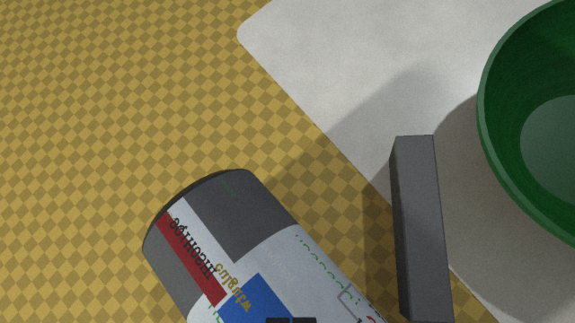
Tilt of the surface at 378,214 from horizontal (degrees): 0°
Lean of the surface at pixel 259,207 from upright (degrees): 39°
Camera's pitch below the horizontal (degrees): 69°
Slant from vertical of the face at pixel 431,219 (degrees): 90°
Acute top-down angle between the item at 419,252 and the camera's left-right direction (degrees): 88°
